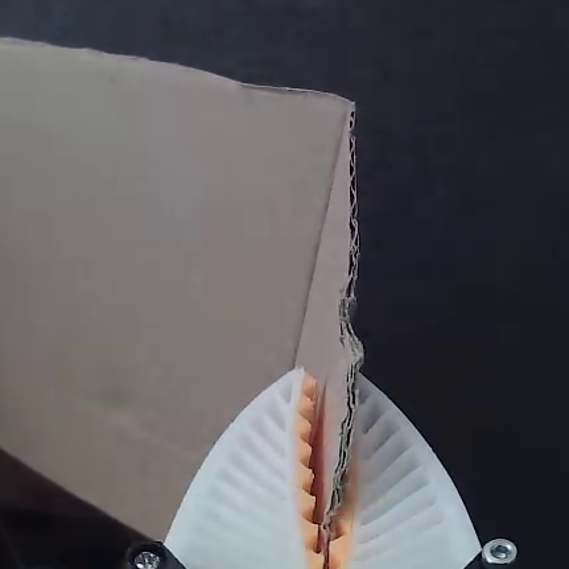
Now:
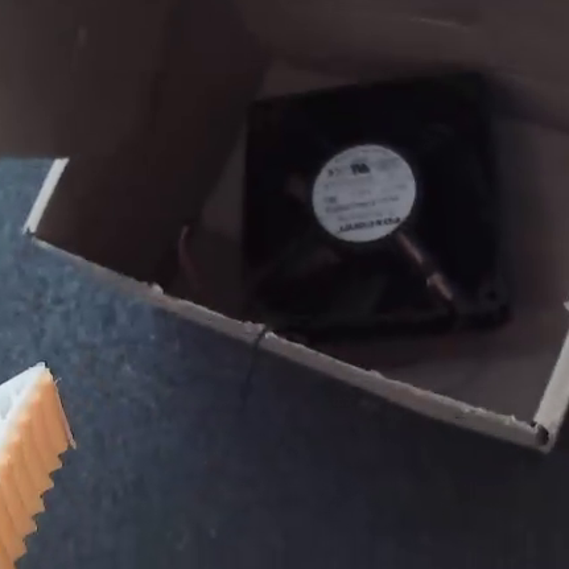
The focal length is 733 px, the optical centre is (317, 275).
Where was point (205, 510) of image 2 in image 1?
out of view
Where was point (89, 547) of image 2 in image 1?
out of view
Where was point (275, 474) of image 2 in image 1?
out of view
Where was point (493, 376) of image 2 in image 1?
out of view
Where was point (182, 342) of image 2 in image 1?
out of view
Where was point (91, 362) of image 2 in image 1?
out of view
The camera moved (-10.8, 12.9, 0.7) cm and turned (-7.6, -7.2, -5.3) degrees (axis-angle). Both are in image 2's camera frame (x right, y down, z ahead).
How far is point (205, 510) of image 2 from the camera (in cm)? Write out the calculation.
Same point in image 1: out of view, so can't triangulate
Depth by eye ~ 27.3 cm
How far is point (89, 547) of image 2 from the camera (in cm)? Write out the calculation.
Same point in image 1: out of view, so can't triangulate
Depth by eye ~ 28.3 cm
